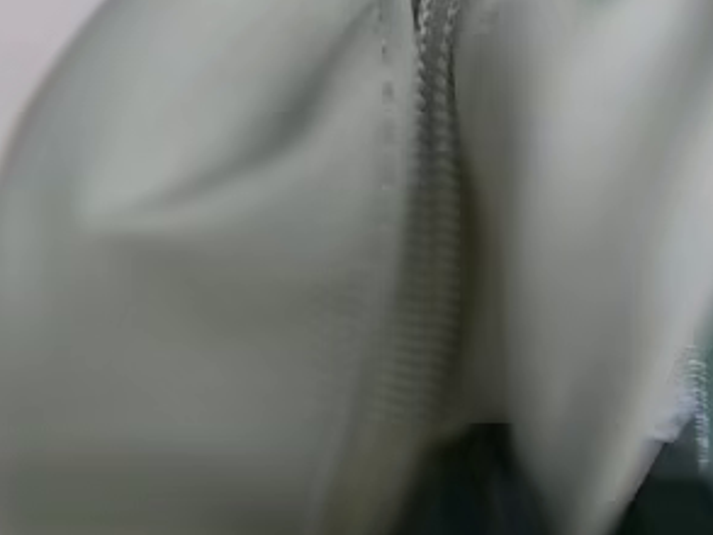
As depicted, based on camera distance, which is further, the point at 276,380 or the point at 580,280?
the point at 276,380

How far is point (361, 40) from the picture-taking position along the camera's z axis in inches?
4.16

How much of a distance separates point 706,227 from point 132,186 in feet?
0.196

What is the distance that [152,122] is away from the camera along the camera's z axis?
0.361 ft

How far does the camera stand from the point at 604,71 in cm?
8.8

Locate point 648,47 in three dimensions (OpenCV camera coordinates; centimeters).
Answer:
(2.7, -2.1, 9.0)

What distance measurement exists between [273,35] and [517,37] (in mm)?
34

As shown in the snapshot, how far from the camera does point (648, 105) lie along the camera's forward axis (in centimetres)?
8.7

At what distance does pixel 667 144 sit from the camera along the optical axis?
0.084 metres

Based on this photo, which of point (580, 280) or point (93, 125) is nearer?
point (580, 280)

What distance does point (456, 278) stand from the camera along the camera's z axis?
0.095 metres

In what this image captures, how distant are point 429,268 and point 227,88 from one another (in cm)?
3.3

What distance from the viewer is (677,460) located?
0.074 m

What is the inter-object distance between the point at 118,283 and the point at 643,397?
57 millimetres

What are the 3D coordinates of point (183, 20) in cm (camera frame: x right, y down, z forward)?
(-1.9, -2.8, 11.6)

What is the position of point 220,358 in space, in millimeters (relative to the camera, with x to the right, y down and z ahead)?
(-14, 10, 103)

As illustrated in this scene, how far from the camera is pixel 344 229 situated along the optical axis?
0.099 metres

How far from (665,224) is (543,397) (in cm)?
1.8

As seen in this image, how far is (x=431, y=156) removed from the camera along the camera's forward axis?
3.80 inches

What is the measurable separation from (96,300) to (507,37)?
51 millimetres
